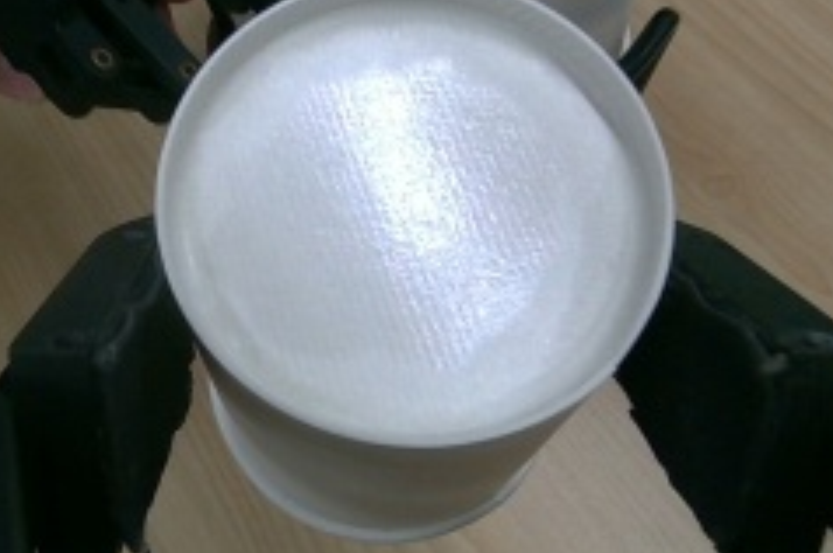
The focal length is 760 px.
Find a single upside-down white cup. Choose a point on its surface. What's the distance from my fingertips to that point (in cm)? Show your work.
Where the fingertips would meet: pixel (398, 271), depth ≈ 11.2 cm
Single upside-down white cup: pixel (411, 229), depth ≈ 8.4 cm
Ahead = object depth - fingertip depth = 8.4 - 11.2 = -2.8 cm
Right of the fingertips ≈ -0.1 cm
Down from the fingertips ≈ -0.6 cm
Distance = sqrt(ahead^2 + right^2 + down^2) = sqrt((-2.8)^2 + (-0.1)^2 + (-0.6)^2) = 2.9 cm
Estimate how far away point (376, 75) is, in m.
0.091
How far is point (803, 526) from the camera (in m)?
0.073
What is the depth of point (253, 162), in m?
0.087
